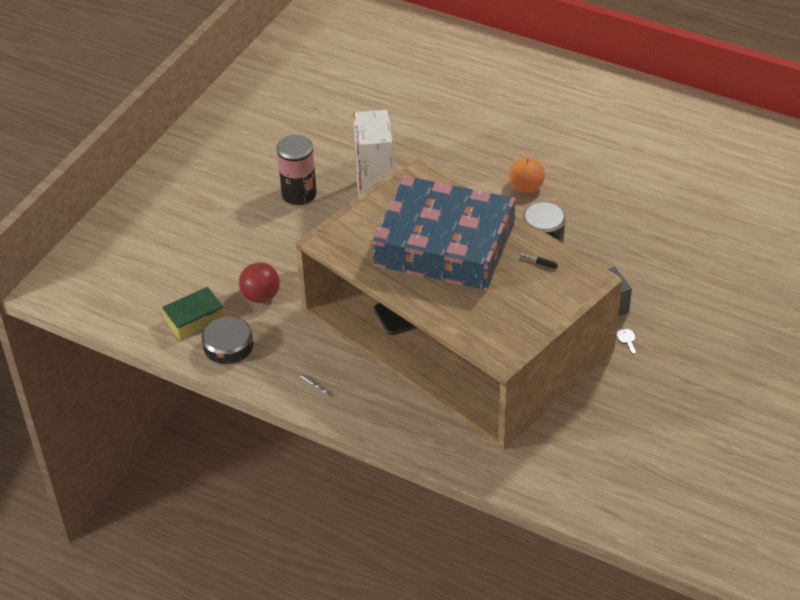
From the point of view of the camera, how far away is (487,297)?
8.356ft

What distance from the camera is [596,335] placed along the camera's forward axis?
8.524 feet

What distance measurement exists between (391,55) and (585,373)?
93.1 cm

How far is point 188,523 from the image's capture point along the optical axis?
10.949ft

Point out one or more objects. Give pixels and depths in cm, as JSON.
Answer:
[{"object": "sponge", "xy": [193, 312], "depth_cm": 272.1}, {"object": "can", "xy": [296, 169], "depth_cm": 288.1}]

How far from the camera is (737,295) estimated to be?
2.77m

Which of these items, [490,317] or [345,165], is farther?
[345,165]

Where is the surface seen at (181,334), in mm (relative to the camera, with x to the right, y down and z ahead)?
(-372, 59, 2716)

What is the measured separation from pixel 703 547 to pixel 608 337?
40.6cm

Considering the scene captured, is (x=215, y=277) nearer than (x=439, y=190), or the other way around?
(x=439, y=190)

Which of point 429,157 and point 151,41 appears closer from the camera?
point 429,157

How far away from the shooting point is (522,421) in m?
2.54

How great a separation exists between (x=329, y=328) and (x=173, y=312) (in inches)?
10.53

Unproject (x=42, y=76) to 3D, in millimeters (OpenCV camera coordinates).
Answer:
(-984, -615, 4389)

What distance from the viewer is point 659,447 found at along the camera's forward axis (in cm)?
253.9

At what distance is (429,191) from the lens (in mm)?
2636

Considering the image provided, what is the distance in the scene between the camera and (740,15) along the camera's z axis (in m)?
4.50

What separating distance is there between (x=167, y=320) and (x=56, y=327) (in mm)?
198
